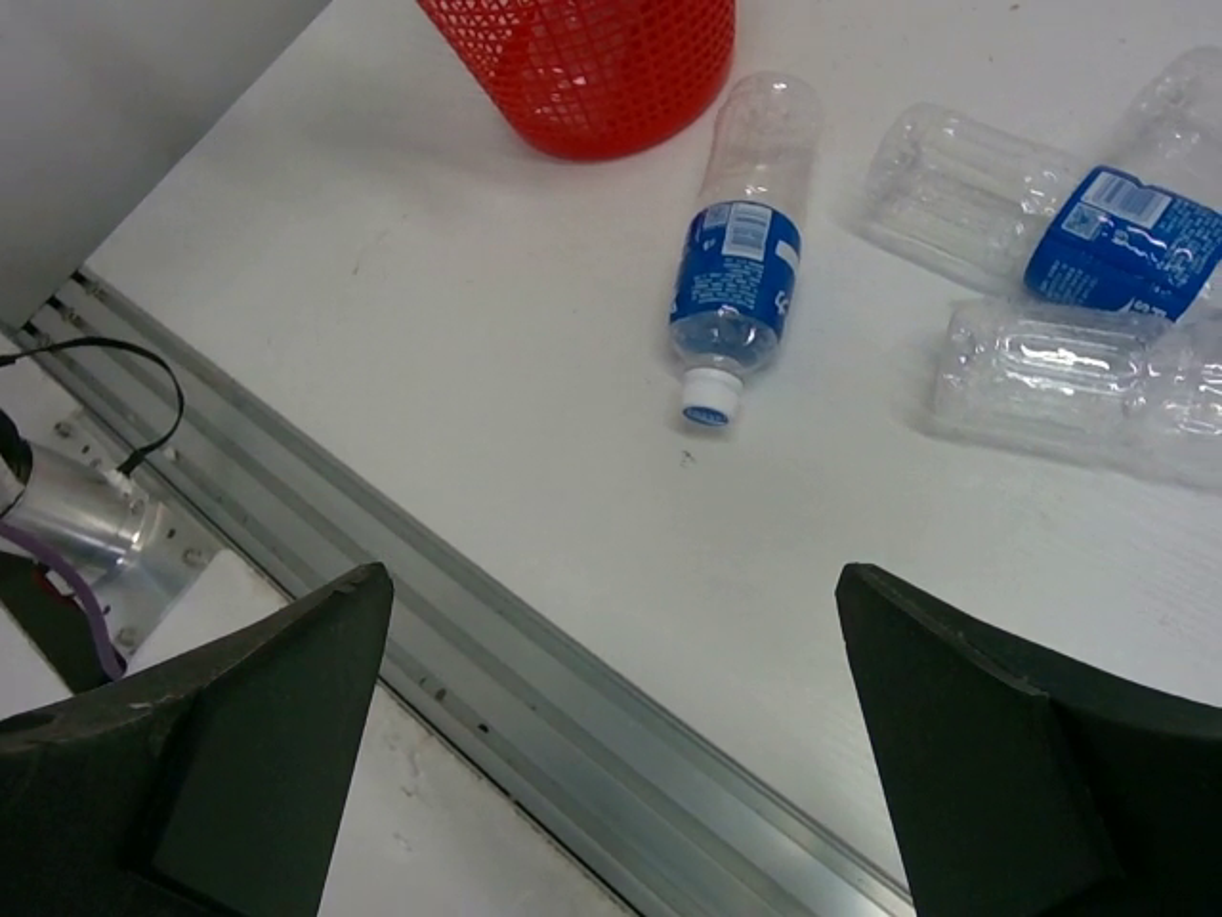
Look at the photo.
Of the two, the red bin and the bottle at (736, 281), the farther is the red bin.
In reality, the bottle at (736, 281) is 6.1 cm wide.
